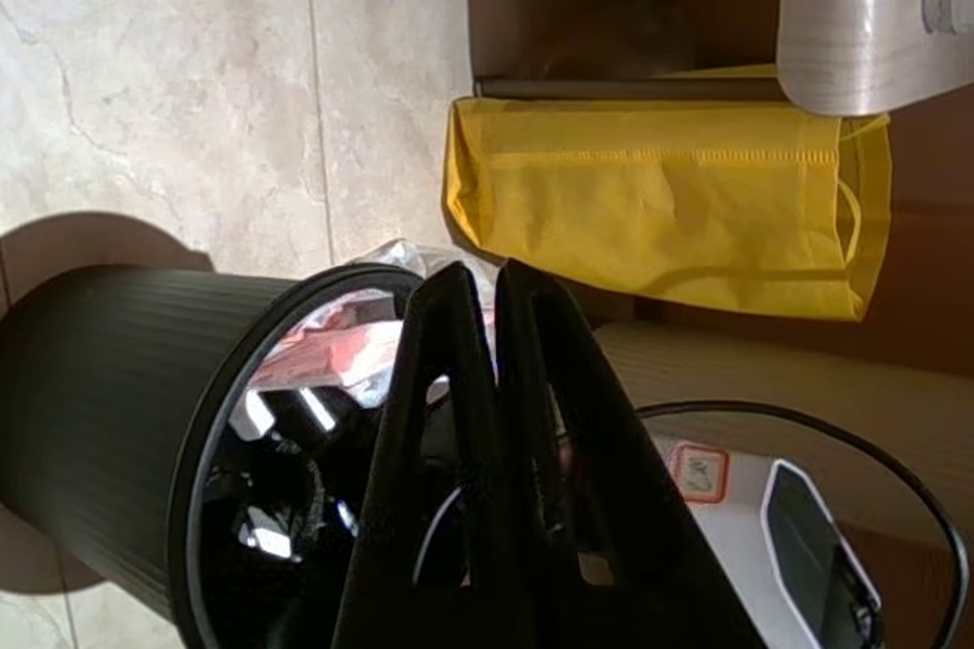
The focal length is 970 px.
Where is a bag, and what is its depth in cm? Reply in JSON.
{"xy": [706, 204], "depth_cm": 80.6}
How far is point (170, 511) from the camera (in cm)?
46.3
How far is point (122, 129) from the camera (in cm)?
69.4
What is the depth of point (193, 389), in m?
0.477
